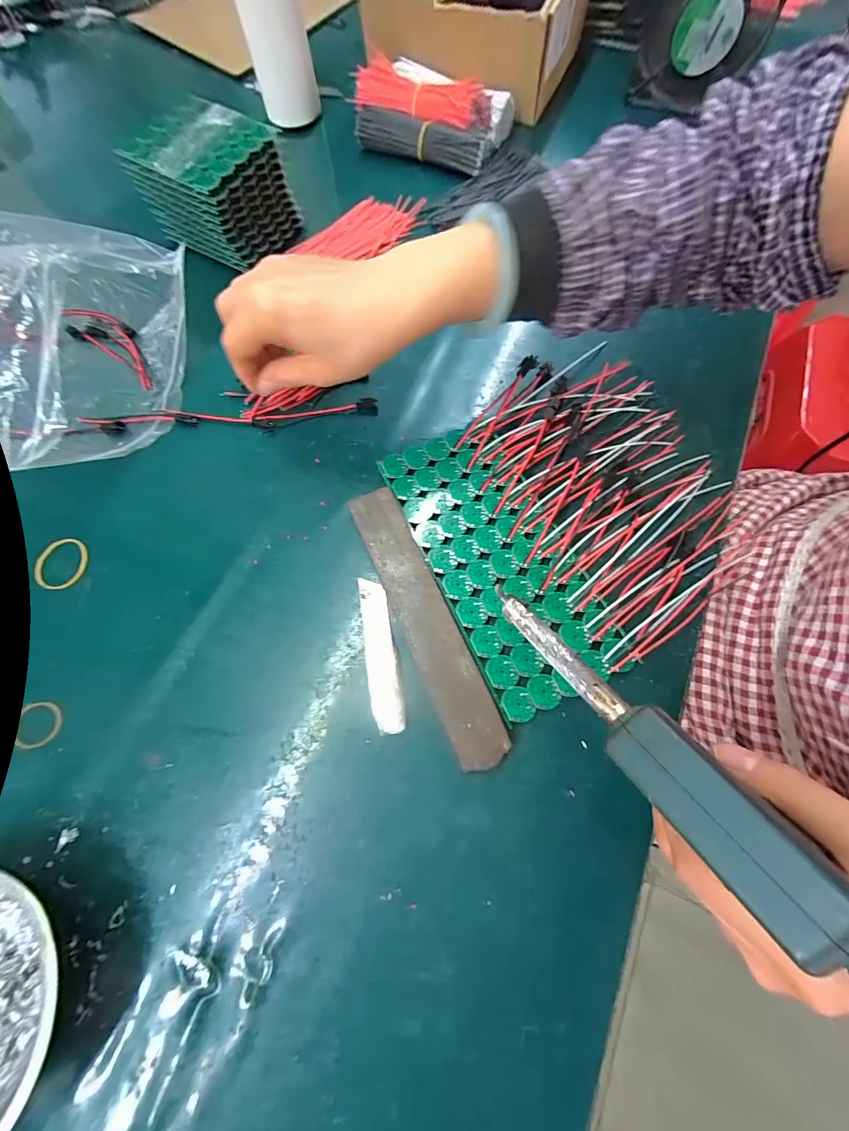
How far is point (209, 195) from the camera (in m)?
0.35
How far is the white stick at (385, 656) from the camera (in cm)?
27.9
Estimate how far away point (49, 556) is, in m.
0.31
